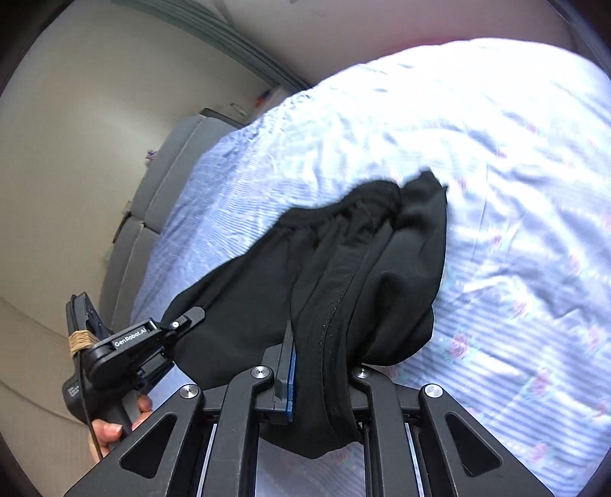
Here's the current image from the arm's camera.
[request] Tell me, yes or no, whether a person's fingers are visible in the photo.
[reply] Yes, some fingers are visible at the lower left.
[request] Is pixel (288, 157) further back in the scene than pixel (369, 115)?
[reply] yes
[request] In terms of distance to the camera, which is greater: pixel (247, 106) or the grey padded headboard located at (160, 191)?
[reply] pixel (247, 106)
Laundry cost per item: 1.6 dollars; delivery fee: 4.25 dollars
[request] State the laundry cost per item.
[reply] The laundry cost per item is 1.6 dollars.
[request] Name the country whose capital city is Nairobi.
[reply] Nairobi is the capital of Kenya.
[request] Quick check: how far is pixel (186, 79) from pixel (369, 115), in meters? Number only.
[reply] 1.97
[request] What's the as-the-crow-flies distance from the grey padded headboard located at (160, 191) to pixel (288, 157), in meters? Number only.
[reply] 1.27
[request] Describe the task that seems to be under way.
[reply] Someone seems to be handling a garment on a bed with hand-held grippers, perhaps to fold it.
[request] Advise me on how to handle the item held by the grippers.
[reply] Grip the fabric gently but firmly by its edges and smooth it out so that it doesn't bunch up.
